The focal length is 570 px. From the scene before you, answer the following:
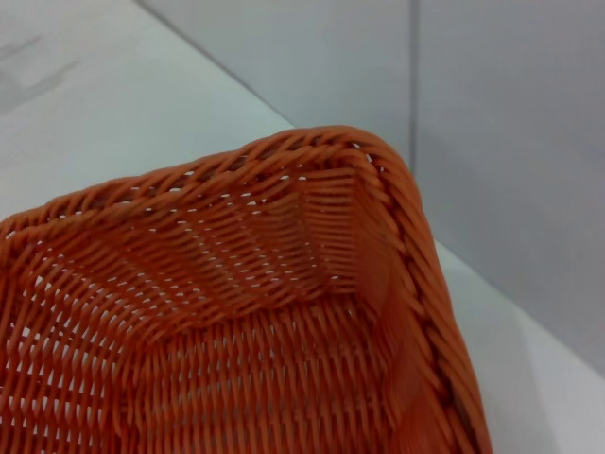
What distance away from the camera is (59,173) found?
43.9 centimetres

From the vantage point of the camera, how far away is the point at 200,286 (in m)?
0.327

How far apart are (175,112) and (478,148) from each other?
0.276m

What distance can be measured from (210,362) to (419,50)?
20.5cm

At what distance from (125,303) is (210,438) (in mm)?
89

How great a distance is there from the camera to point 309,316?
337mm

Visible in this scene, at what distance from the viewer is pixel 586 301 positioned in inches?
10.76

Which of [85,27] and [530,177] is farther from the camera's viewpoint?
[85,27]

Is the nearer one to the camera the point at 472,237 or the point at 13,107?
the point at 472,237

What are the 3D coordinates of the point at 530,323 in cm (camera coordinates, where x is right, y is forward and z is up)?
(12.4, 32.2, -5.3)

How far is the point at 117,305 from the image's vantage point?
327mm

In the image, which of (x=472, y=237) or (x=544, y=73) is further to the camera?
(x=472, y=237)

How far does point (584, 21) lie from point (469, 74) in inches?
2.45

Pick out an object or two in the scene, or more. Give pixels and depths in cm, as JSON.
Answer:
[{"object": "desk", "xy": [114, 105], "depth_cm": 47.8}, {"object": "basket", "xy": [237, 331], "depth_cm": 34.1}]

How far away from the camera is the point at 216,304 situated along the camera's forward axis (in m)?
0.340

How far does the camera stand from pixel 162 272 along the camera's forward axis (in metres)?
0.315

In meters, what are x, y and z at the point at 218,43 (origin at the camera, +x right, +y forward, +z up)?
(-0.072, 0.459, 0.147)

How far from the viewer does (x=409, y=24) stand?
25.5 cm
